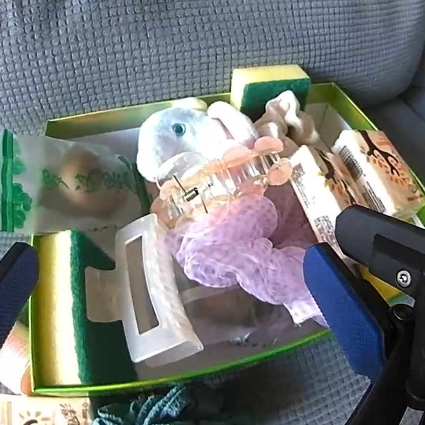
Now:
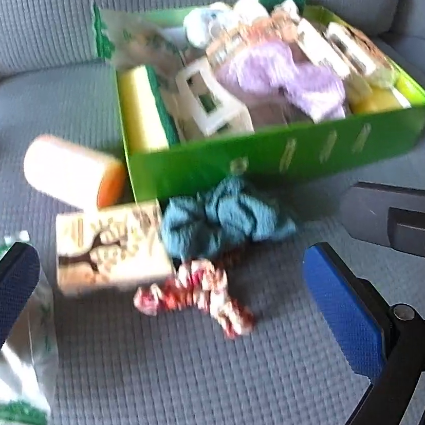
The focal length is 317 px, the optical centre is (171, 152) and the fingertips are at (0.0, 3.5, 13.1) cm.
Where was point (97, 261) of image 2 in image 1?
out of view
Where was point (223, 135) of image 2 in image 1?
[154, 365]
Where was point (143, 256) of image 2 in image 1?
out of view
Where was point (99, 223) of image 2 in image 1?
[27, 414]
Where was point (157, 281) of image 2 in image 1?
out of view
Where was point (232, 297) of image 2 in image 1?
out of view
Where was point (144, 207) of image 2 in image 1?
[73, 402]
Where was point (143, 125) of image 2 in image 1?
[57, 341]
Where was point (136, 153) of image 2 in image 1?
[45, 386]
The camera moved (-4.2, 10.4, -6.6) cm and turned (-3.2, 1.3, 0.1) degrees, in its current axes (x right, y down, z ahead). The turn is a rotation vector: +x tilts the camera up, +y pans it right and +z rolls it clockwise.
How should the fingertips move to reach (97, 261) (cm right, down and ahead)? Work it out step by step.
Same point in image 1: out of view, so can't triangulate
Depth ≈ 18.1 cm
Right of the camera ≈ -4.5 cm
Down from the camera ≈ 6.6 cm
Offset = (right, down, depth) − fingertips = (-4.5, 6.6, 18.1) − (0.0, 3.5, 13.1) = (-4.5, 3.1, 5.0) cm
Would the fingertips close on that exact spot? no
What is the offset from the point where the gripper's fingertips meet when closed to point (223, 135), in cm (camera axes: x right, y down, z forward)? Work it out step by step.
Same point in image 1: (154, 365)
Lens distortion: too large to triangulate
Depth ≈ 20.1 cm
Right of the camera = (x − centre x) × depth ÷ focal length = (223 − 171) × 20.1 ÷ 317 = 3.3 cm
Down from the camera = (y − centre y) × depth ÷ focal length = (135 − 152) × 20.1 ÷ 317 = -1.1 cm
Offset = (right, down, depth) − fingertips = (3.3, -1.1, 20.1) − (0.0, 3.5, 13.1) = (3.3, -4.6, 7.0) cm
Would the fingertips close on that exact spot? no
